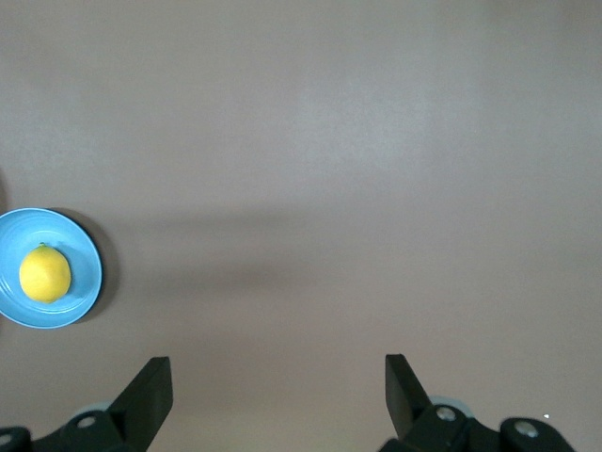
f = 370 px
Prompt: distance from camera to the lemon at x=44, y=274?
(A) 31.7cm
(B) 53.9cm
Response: B

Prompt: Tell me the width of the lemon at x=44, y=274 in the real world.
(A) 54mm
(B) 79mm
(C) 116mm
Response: B

